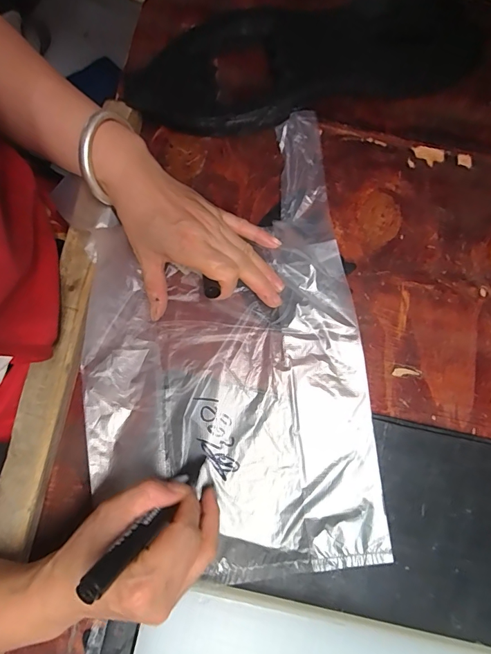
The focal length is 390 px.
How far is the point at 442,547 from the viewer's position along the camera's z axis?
311 mm

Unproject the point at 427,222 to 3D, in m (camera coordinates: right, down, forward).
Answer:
(0.170, -0.097, 0.377)

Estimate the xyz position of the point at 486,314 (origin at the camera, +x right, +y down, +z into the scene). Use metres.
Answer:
(0.218, -0.010, 0.359)

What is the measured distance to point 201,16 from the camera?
1.316 ft

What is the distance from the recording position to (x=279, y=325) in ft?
1.120

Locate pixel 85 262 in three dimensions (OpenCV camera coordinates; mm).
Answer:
(-137, -54, 332)

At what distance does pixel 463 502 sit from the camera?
1.044 feet

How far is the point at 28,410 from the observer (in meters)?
0.304

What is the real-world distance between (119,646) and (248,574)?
11.6 centimetres

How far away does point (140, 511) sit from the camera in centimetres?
24.0

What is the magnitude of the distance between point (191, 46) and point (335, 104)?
0.488 feet

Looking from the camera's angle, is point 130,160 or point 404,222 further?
point 404,222

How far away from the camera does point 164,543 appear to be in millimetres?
229

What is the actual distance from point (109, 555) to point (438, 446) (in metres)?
0.268

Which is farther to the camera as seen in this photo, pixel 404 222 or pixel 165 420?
pixel 404 222

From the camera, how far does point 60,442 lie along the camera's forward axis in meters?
0.318

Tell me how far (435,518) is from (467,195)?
296 millimetres

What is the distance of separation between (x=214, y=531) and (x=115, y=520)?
76 mm

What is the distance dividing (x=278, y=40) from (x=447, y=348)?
1.065 feet

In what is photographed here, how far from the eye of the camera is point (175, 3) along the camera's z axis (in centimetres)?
41.1

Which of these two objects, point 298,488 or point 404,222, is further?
point 404,222
